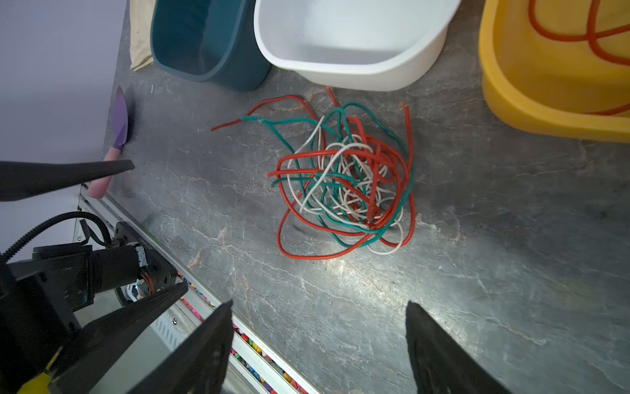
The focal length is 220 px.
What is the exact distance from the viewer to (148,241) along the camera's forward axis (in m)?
0.40

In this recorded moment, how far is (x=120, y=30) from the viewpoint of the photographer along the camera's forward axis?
1.539 ft

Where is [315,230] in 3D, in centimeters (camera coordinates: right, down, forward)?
(-0.3, 4.2, 23.8)

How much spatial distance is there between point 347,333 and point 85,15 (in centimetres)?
70.2

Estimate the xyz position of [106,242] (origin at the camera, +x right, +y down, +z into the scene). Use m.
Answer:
(-0.399, 0.095, 0.415)

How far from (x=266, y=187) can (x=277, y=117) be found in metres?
0.08

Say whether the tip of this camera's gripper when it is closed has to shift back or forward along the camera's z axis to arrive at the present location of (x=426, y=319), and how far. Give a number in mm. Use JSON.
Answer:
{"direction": "back", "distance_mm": 20}

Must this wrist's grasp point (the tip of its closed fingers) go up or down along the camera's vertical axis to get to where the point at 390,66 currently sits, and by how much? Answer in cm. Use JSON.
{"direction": "up", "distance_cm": 12.3}

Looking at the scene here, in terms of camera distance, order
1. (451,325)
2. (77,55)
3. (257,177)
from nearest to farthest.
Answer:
(451,325), (257,177), (77,55)

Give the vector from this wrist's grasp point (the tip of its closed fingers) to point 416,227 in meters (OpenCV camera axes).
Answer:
(0.086, -0.019, 0.097)

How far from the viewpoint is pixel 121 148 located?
0.45 metres

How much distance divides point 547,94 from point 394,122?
0.334ft

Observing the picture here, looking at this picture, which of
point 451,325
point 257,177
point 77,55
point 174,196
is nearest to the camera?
point 451,325

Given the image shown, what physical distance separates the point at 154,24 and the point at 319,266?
34.1 centimetres

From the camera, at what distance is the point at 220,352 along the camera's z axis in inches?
3.27

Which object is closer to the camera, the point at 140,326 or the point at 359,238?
the point at 140,326

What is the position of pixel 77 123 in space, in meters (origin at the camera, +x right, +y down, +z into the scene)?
(-0.524, -0.132, 0.478)

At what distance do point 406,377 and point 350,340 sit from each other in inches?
2.09

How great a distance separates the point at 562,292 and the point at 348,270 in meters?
0.15

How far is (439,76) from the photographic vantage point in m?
0.19

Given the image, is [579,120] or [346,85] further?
[346,85]

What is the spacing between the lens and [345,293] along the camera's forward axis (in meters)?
0.22

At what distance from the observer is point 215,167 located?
12.41 inches

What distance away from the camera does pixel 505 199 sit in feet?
0.54

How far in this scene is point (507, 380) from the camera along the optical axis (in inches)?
6.39

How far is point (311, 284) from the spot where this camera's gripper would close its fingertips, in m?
0.15
